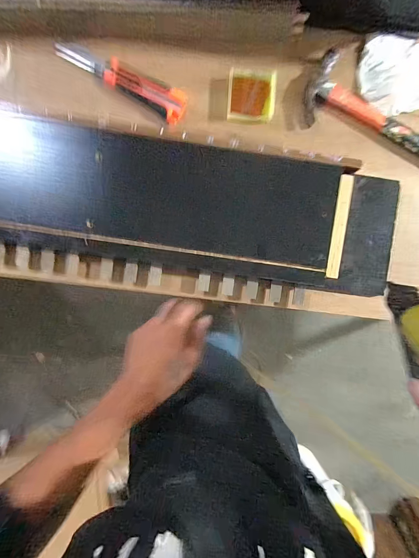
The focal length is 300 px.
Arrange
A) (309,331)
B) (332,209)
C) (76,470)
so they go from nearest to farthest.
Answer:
(76,470), (332,209), (309,331)

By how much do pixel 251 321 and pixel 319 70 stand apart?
3.581ft

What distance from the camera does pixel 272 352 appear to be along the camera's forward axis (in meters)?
1.480

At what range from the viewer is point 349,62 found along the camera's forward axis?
45.8 centimetres

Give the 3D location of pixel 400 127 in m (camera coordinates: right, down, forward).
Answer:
(0.281, -0.223, 0.441)

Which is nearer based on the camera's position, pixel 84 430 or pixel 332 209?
pixel 84 430

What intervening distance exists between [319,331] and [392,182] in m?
1.055

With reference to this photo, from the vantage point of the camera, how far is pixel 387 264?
0.464m

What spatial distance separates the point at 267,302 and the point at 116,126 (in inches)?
13.45

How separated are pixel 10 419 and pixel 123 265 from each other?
4.747 ft

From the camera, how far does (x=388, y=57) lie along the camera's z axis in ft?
1.454

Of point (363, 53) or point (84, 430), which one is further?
point (363, 53)

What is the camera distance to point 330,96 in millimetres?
440

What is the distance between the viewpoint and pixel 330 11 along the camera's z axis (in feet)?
1.492

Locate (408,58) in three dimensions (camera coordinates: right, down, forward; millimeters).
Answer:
(294, -327, 444)

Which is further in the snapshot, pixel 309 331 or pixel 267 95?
pixel 309 331

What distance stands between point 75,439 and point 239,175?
38.7 centimetres

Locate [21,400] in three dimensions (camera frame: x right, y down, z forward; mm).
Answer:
(-907, 587, 1447)

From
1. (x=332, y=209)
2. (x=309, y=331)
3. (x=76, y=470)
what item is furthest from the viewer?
(x=309, y=331)

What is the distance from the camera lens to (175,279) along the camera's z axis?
46.4 cm

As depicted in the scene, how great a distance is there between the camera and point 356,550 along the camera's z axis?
0.299m

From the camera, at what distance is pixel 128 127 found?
42.8 centimetres

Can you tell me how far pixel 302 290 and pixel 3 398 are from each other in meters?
1.584
